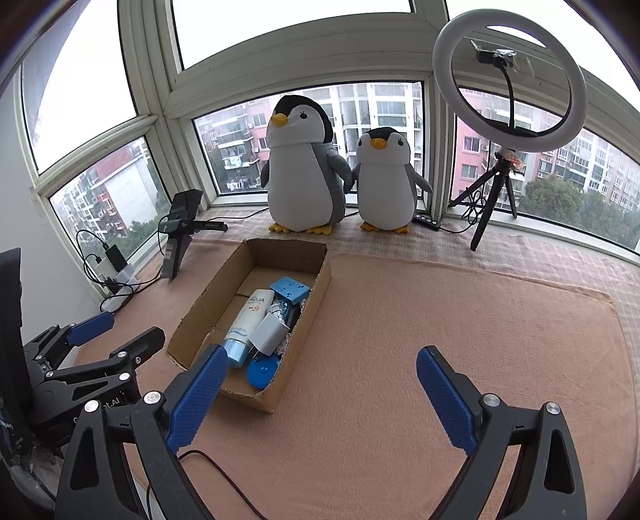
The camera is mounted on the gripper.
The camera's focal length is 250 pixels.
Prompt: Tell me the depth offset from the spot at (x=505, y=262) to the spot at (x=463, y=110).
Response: -10.6 centimeters

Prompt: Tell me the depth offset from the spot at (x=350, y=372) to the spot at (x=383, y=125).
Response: 15.5 centimeters

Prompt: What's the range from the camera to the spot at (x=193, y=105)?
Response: 46.5 centimeters

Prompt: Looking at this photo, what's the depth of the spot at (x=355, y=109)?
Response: 44.8 centimeters

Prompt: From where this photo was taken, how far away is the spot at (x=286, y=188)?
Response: 48.5 centimeters

